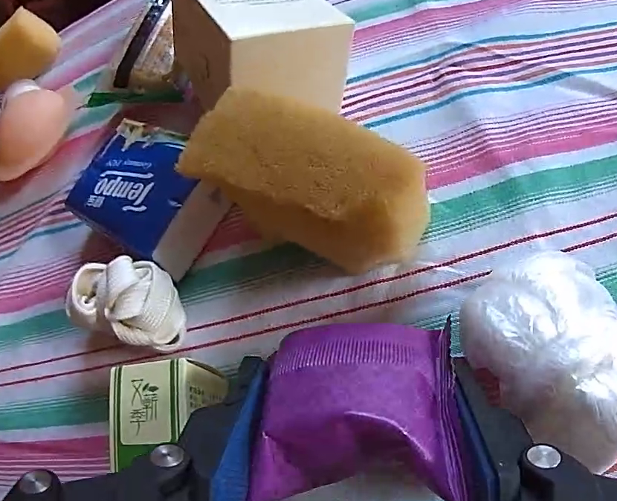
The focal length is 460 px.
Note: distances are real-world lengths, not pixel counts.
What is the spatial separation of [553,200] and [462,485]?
111mm

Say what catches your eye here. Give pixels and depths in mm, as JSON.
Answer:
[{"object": "purple packet", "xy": [357, 398], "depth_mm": 94}]

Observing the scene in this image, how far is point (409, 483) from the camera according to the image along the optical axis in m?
0.12

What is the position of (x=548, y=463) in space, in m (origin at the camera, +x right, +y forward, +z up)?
(0.043, 0.069, -0.040)

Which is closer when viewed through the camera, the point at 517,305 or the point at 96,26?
the point at 517,305

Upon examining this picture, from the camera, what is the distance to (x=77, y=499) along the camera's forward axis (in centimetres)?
7.0

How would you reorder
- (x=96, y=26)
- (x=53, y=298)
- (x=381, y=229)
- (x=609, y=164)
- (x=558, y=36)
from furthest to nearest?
(x=96, y=26), (x=53, y=298), (x=558, y=36), (x=609, y=164), (x=381, y=229)

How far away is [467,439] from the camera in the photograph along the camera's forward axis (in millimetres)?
84

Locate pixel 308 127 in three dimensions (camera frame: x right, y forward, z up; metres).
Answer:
(0.000, 0.122, 0.034)

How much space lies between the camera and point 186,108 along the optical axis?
0.23 m

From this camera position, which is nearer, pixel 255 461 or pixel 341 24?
pixel 255 461

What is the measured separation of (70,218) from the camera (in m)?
0.22

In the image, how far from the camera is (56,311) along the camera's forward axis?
201 mm

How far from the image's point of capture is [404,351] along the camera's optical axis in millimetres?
106

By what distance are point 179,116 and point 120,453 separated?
169 millimetres

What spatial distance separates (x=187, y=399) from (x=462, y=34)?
0.20 m

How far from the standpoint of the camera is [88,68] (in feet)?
0.97

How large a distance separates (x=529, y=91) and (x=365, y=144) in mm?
107
